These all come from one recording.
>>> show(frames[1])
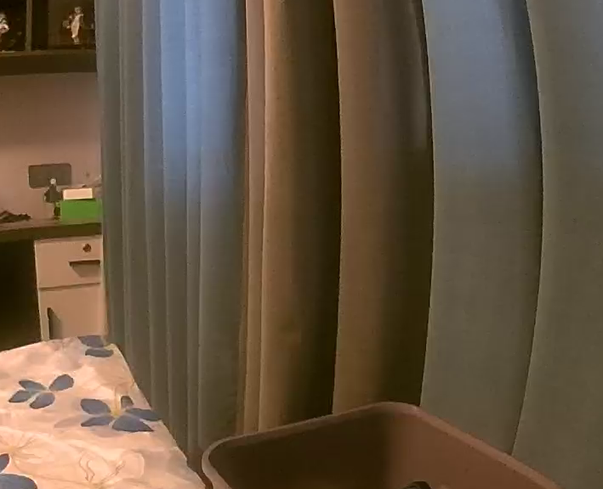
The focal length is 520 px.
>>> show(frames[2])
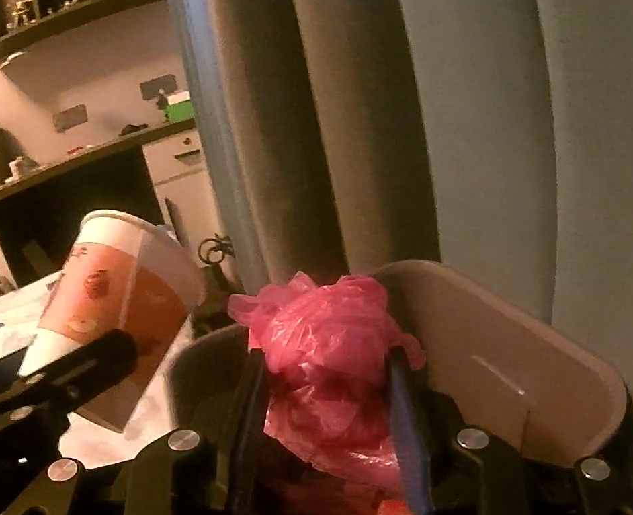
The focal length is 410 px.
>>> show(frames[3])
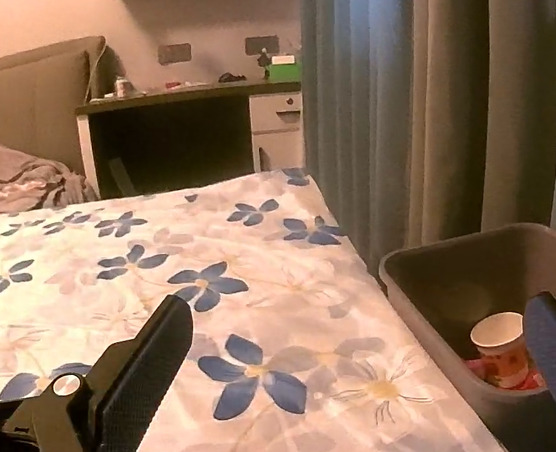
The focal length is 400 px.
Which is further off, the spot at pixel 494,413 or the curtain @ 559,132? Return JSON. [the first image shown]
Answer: {"result": "spot at pixel 494,413"}
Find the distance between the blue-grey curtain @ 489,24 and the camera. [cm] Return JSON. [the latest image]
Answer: {"result_cm": 39.2}
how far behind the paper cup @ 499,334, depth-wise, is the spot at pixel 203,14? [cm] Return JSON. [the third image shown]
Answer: {"result_cm": 146.4}
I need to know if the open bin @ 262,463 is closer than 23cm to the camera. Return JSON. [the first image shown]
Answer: {"result": false}
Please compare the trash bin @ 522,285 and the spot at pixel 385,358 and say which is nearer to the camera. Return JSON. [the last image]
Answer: {"result": "spot at pixel 385,358"}
